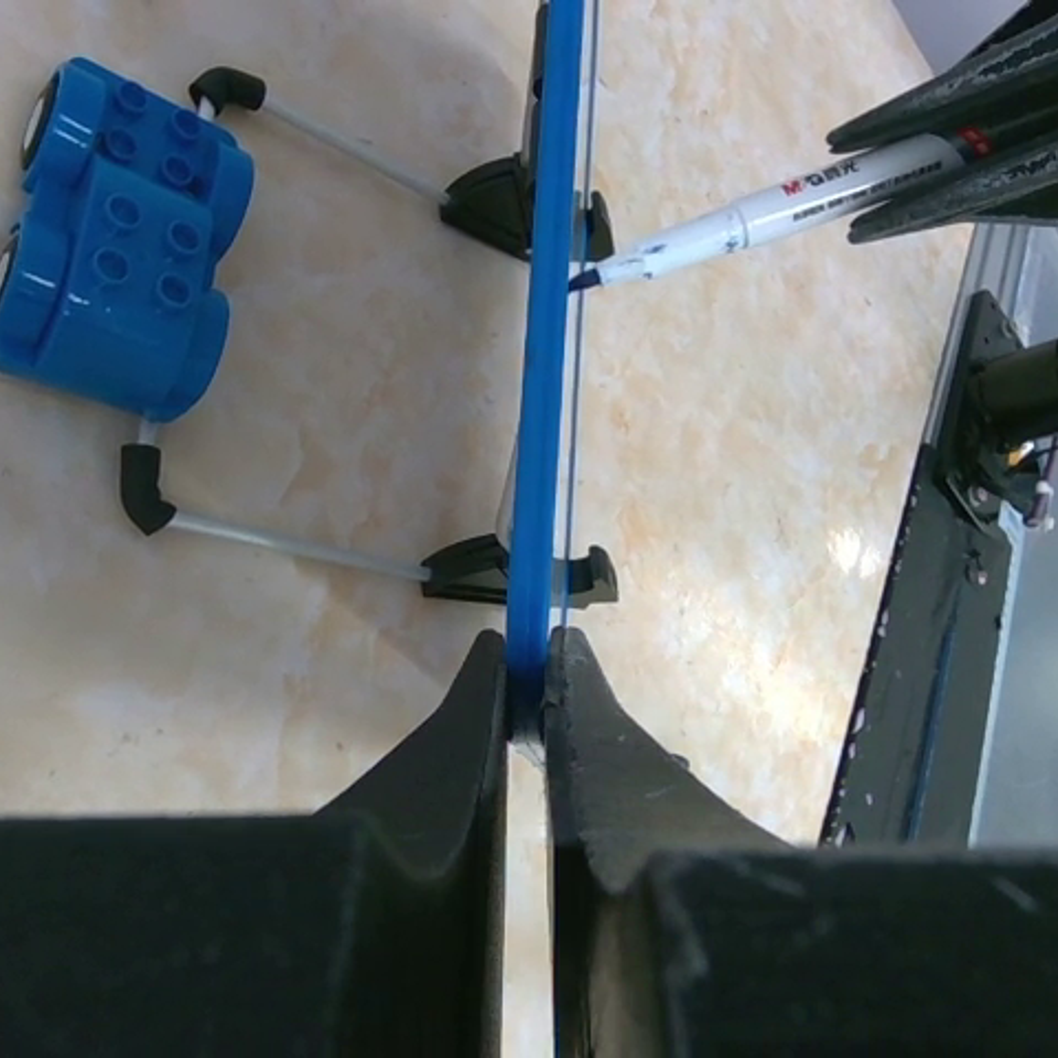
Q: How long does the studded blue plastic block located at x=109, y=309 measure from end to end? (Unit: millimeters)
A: 84 mm
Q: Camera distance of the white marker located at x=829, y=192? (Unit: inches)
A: 7.1 in
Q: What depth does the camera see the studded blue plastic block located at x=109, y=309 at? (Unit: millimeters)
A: 235 mm
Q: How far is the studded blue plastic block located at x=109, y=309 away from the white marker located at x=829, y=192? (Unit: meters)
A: 0.171 m
